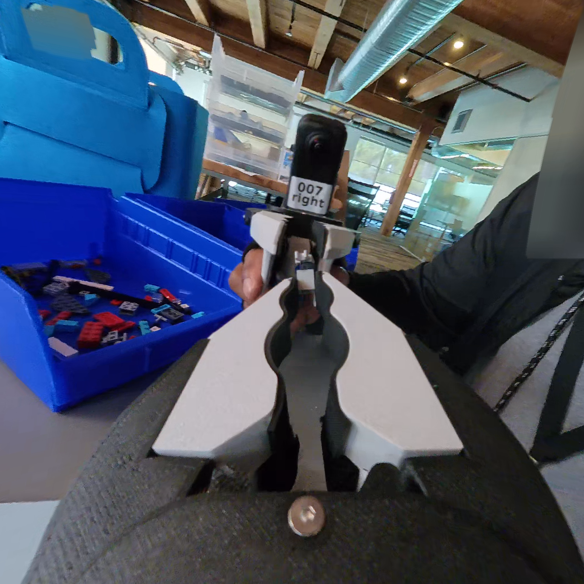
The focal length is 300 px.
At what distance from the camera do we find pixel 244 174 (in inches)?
62.94

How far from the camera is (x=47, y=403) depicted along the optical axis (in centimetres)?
22.3

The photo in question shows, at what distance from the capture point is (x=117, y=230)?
0.461m

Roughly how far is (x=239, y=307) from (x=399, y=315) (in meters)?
0.234

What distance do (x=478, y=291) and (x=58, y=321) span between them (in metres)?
0.476

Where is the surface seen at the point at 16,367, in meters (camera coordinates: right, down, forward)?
(-0.208, 0.058, 0.237)

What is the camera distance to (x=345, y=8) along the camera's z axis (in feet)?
15.729

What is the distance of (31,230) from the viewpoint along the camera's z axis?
398 millimetres

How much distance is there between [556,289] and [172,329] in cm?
37.2

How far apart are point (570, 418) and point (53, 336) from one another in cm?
46.9

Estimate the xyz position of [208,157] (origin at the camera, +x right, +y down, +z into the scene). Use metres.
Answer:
(-0.421, -0.681, 1.634)

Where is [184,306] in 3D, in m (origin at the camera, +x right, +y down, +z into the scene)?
(-0.138, 0.021, 0.401)

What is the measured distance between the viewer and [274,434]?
7.1 cm

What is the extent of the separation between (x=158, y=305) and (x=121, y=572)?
0.372 m

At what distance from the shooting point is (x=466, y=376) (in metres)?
0.400

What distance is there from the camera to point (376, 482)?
5.5cm

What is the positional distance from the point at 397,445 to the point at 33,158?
644 millimetres

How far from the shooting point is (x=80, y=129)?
0.489m
